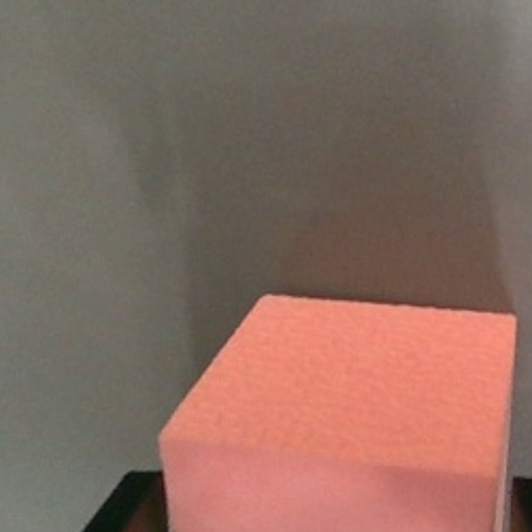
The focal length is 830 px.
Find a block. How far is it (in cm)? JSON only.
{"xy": [333, 456], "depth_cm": 13.3}
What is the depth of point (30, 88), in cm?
19.5
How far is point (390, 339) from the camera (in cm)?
17.0
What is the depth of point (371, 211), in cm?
18.4
